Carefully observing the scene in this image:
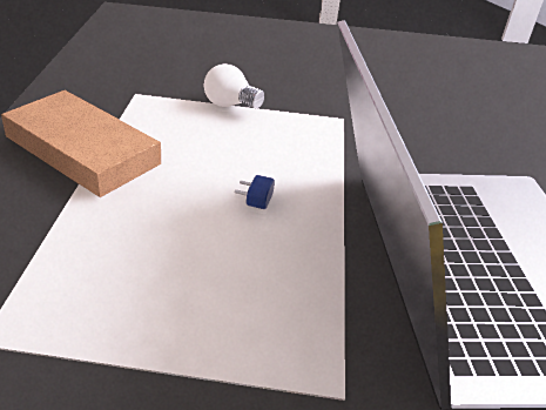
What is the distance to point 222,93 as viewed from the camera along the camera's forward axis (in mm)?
786

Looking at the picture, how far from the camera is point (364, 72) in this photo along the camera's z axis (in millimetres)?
494

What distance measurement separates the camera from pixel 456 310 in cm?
53.8

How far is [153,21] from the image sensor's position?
41.69 inches

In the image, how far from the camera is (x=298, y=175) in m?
0.704

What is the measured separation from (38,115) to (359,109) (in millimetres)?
397

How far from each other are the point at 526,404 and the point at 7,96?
2308 mm

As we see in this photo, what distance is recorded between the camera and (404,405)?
0.469 m

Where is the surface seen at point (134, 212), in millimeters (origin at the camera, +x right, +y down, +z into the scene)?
(-150, 8, 623)

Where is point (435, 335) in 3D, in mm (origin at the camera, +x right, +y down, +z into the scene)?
(112, 90, 408)

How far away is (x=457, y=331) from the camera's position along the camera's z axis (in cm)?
51.9

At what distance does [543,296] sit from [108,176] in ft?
1.503

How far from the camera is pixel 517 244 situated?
622 mm

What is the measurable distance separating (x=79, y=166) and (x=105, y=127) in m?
0.078

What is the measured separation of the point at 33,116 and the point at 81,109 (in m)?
0.058

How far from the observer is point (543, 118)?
0.883 metres

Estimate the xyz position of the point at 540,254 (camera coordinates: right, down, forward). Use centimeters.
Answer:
(27.7, 5.1, 61.3)

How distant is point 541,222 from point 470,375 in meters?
0.252
